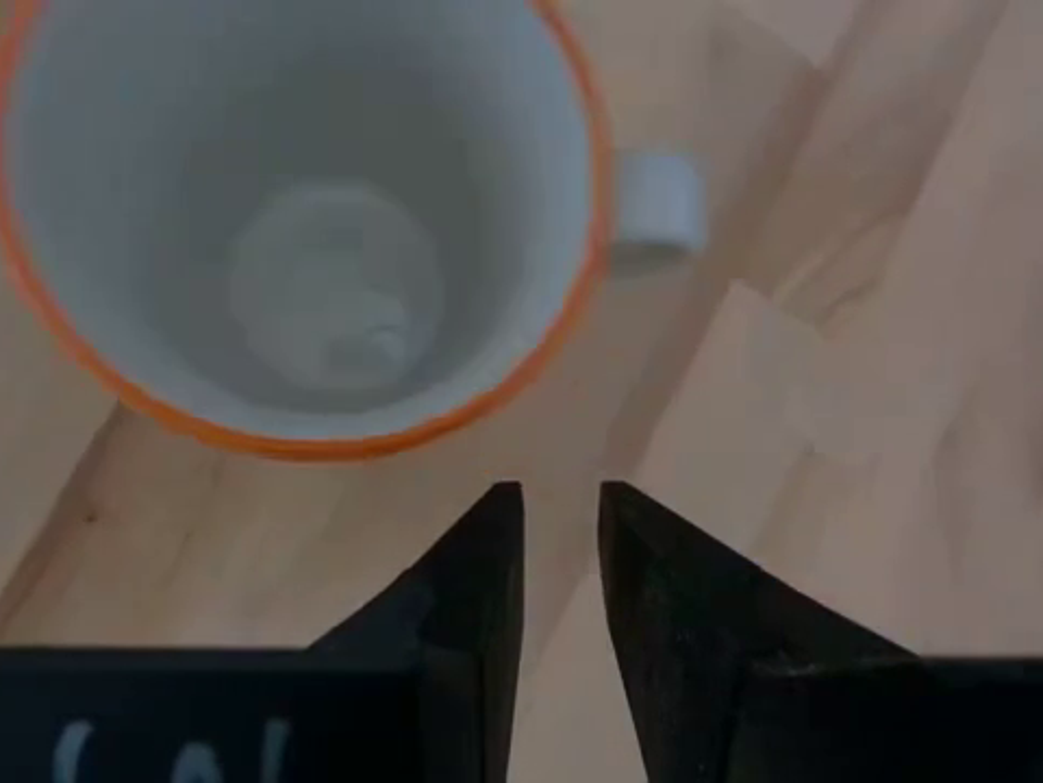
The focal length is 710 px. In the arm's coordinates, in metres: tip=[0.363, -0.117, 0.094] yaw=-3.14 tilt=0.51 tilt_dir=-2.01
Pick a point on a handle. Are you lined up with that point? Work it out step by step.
Handle: at (659, 227)
Going straight down, the gripper lands at: (463, 501)
Offset right in the picture ~ 0.017 m
Offset up in the picture ~ 0.050 m
Picture right, in the arm's axes = (cos(yaw), sin(yaw)) = (cos(-3.14), sin(-3.14)) = (-1.000, -0.002)
Picture up, in the arm's axes = (-sin(yaw), cos(yaw)) = (0.002, -1.000)
Move = offset right * picture right + offset up * picture up = 0.017 * (-1.000, -0.002) + 0.050 * (0.002, -1.000) = (-0.017, -0.050) m
Goal = tip + move = (0.363, -0.117) + (-0.017, -0.050) = (0.346, -0.167) m
Distance to move = sqrt((-0.017)**2 + (-0.050)**2) = 0.053 m
Lined up (within 0.02 m)? 0.053 >= 0.02, so no
